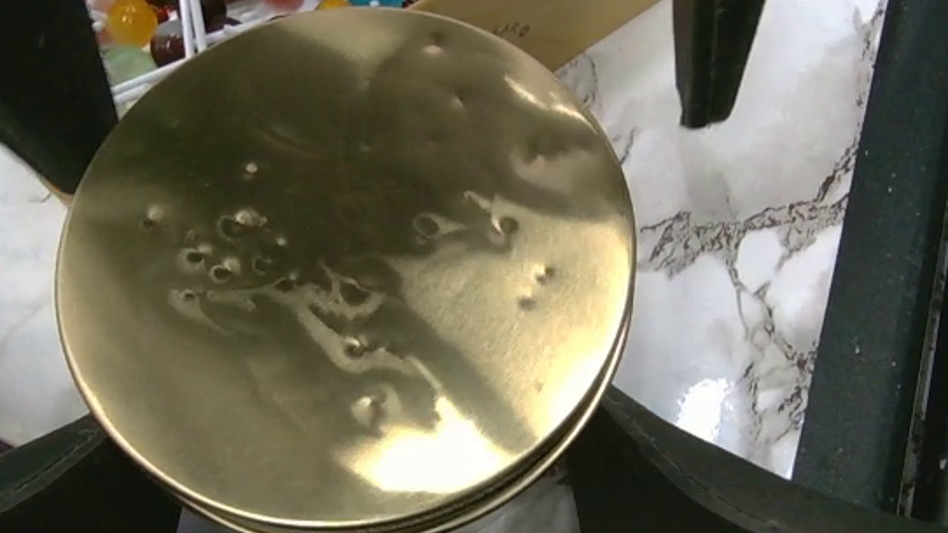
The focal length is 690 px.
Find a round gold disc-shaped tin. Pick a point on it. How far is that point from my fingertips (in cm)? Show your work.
Where the fingertips would meet: at (384, 384), depth ≈ 14.9 cm
Round gold disc-shaped tin: at (345, 276), depth ≈ 9.4 cm
Ahead = object depth - fingertip depth = 9.4 - 14.9 = -5.5 cm
Right of the fingertips ≈ -0.3 cm
Down from the fingertips ≈ -2.2 cm
Distance = √(ahead² + right² + down²) = √((-5.5)² + (-0.3)² + (-2.2)²) = 5.9 cm
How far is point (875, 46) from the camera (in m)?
0.187
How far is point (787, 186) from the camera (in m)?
0.171
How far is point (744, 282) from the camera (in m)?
0.162
